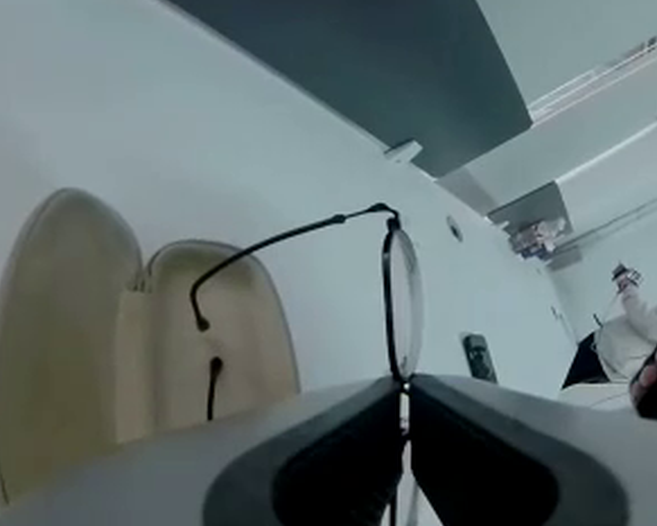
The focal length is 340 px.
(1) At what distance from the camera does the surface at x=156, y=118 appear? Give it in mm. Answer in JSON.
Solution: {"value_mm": 250}
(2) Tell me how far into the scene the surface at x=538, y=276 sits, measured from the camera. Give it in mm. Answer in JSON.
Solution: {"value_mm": 1423}
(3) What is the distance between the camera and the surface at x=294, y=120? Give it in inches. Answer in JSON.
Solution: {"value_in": 15.6}
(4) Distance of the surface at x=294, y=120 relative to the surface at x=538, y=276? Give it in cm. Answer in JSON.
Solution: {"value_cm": 147.5}
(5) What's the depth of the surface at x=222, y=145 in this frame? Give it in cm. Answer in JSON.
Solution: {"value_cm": 29.5}
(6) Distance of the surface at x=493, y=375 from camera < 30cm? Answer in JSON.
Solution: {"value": false}
